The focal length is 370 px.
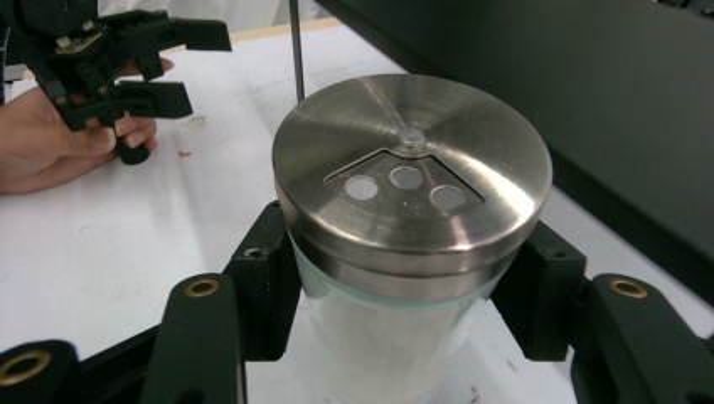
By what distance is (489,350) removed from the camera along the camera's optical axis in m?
0.225

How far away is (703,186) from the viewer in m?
0.113

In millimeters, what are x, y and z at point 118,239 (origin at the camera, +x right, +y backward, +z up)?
(-178, -272, -29)

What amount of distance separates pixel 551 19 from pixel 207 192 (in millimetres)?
278

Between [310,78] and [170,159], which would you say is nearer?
[170,159]

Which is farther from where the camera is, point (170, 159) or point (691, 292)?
point (170, 159)

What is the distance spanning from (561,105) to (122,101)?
243 mm

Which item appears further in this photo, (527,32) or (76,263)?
(76,263)

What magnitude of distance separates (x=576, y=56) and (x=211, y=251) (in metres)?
0.257

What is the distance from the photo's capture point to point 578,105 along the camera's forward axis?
0.475 ft

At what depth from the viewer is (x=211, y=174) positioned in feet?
1.072

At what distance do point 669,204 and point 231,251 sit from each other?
248 millimetres

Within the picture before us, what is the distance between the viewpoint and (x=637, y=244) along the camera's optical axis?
0.354 ft

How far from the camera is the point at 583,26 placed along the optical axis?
0.208 metres

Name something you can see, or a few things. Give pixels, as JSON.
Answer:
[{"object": "round steel lid", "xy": [411, 172]}, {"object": "glass shaker", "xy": [396, 335]}]

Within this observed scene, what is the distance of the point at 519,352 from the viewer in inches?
8.87

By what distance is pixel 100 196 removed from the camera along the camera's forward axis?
0.995 ft

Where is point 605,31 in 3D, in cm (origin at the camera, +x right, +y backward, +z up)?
(14.1, -20.5, 9.6)
